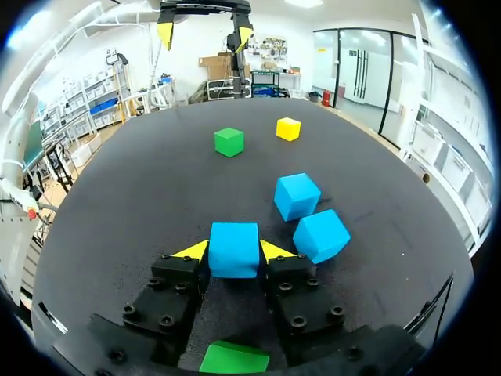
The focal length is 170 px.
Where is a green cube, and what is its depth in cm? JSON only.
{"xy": [228, 139], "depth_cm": 21.5}
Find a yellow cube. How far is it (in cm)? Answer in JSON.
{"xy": [287, 127], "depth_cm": 25.9}
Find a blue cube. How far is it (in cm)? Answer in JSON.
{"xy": [321, 235], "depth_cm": 9.9}
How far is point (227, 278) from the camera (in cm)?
10.7
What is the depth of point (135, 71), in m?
2.830
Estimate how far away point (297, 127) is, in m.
0.263
